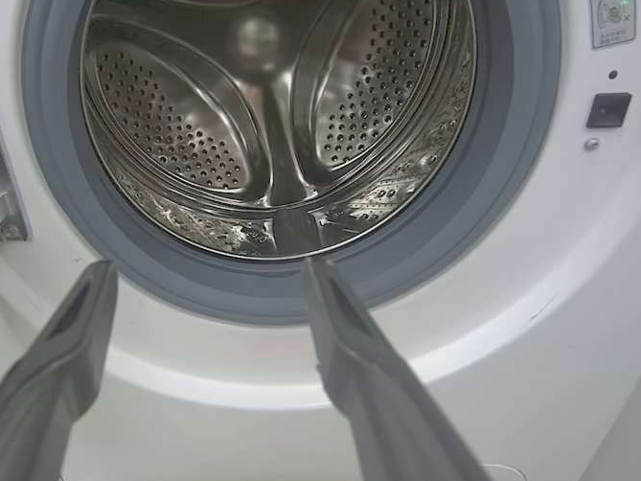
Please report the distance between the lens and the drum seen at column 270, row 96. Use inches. 26.9 inches
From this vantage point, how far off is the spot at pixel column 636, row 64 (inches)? 13.0 inches
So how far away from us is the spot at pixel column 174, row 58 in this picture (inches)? 24.8 inches
